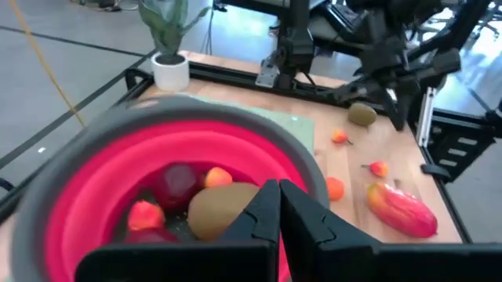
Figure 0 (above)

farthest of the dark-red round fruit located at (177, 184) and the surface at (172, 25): The surface at (172, 25)
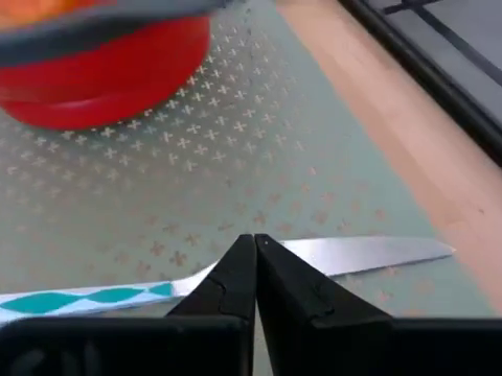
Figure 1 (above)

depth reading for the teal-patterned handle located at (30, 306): 12.5 cm
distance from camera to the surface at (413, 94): 40.3 cm
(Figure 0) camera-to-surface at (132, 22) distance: 347.4 cm
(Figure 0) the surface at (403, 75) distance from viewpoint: 39.4 cm
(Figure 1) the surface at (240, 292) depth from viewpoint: 6.6 cm
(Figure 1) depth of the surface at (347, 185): 15.6 cm
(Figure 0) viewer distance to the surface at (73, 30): 305.8 cm
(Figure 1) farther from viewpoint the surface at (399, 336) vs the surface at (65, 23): The surface at (65, 23)
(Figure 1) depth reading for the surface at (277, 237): 14.3 cm
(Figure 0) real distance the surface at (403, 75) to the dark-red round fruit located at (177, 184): 37.5 cm
